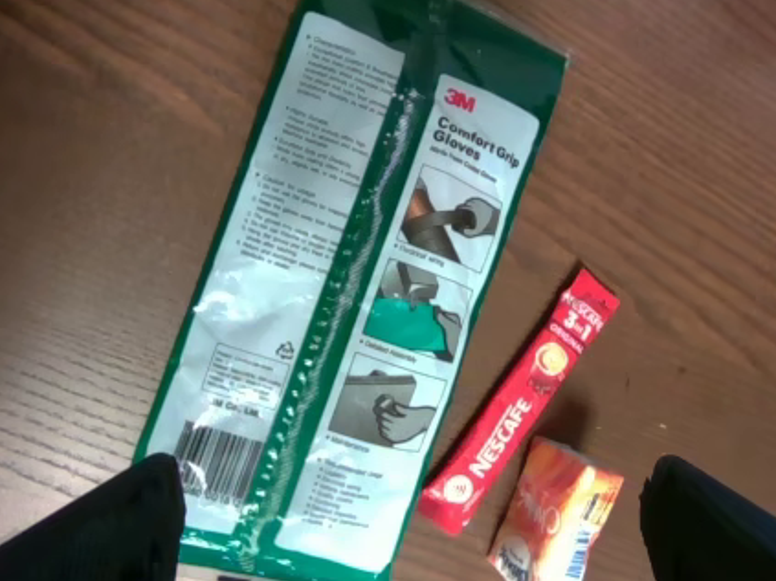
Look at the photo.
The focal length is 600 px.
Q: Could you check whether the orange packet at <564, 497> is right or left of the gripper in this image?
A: Right.
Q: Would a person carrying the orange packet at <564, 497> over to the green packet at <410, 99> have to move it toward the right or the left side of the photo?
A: Left.
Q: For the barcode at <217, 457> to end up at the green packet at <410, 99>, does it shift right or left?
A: Right.
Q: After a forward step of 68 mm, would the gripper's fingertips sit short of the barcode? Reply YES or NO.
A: YES.
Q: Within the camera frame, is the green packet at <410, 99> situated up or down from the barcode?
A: Up.
